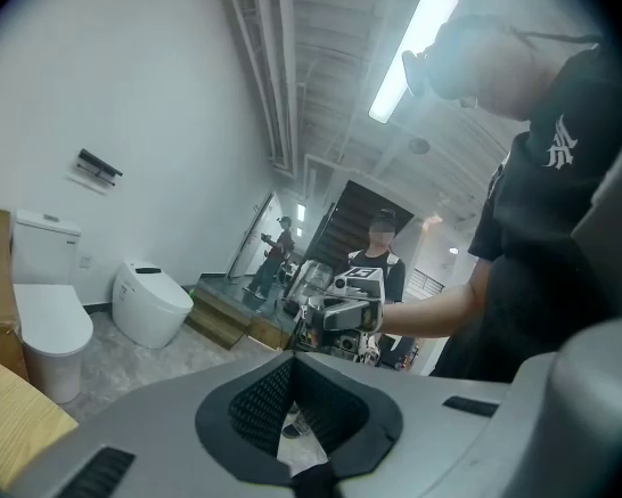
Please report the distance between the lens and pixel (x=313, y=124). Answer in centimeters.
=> 206.0 cm.
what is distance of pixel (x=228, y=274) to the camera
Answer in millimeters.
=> 3160 mm.
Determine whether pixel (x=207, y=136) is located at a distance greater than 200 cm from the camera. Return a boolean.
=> False
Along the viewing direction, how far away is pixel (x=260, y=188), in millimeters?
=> 2912 mm.
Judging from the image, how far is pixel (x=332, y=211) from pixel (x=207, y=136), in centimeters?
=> 256.0 cm.
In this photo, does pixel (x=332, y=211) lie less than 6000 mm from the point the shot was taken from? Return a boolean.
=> True
